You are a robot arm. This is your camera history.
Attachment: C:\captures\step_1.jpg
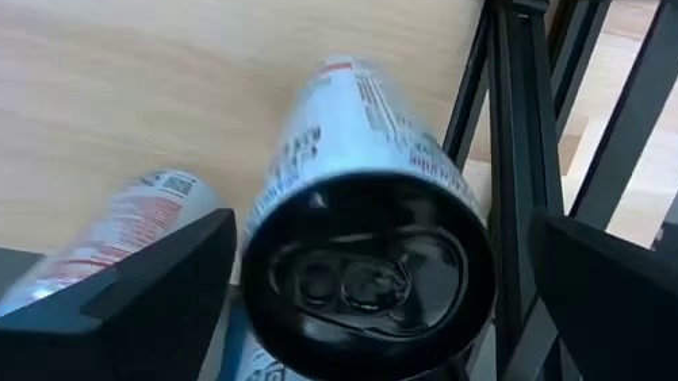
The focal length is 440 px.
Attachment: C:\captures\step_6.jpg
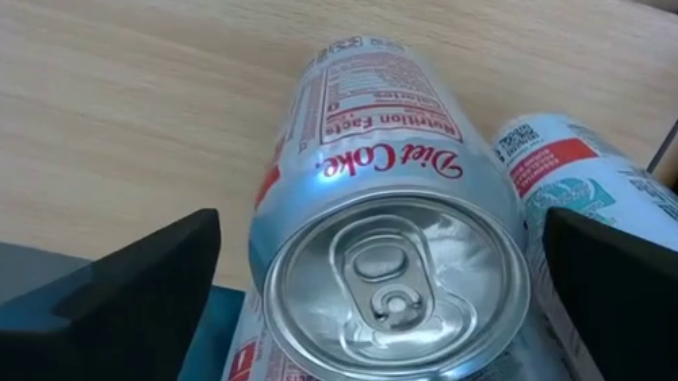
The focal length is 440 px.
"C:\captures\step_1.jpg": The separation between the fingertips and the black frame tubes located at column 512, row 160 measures 9 centimeters.
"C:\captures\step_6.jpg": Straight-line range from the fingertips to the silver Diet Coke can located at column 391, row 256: 2 centimeters.
